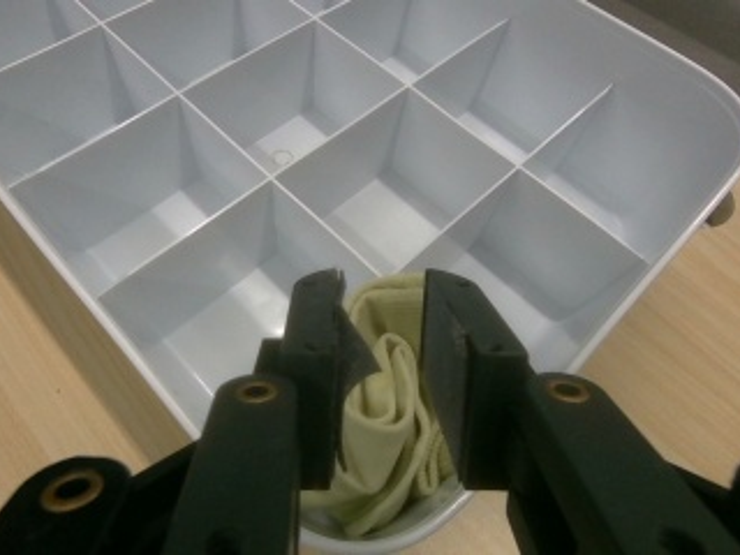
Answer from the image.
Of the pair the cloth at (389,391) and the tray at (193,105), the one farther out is the tray.
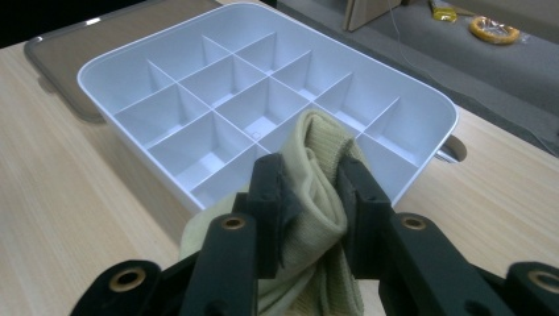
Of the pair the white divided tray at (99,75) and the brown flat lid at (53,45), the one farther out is the brown flat lid.
